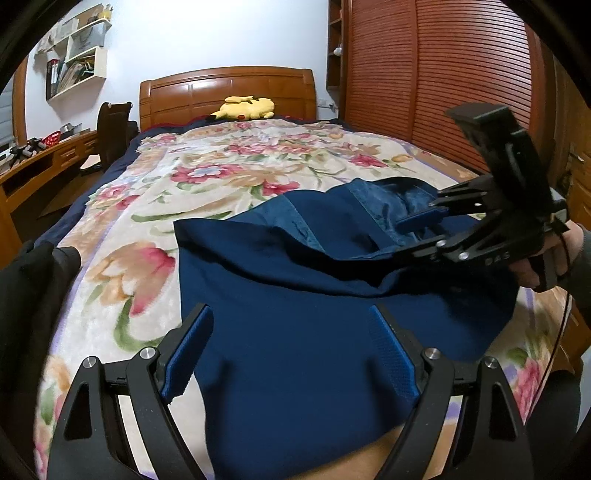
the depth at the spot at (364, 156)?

28.7 in.

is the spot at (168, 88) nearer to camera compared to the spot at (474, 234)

Nope.

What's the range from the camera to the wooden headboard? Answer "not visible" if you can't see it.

54.3 in.

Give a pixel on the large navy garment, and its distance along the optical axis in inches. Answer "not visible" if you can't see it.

(276, 288), 8.4 in

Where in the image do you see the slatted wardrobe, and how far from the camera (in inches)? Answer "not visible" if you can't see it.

(424, 92), 31.4 in

